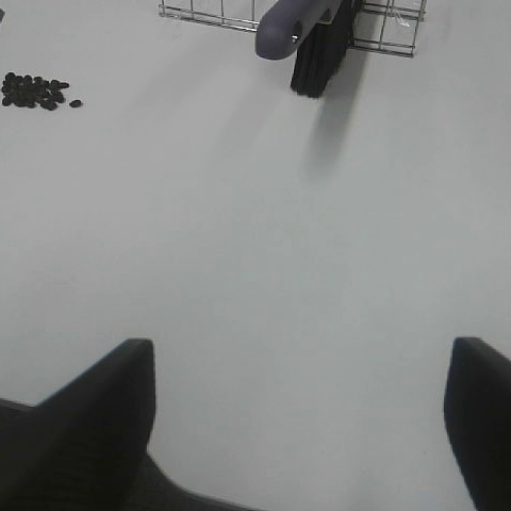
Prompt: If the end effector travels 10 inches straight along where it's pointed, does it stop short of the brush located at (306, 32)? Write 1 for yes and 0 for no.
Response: 1

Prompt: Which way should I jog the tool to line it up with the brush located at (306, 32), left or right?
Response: Right.

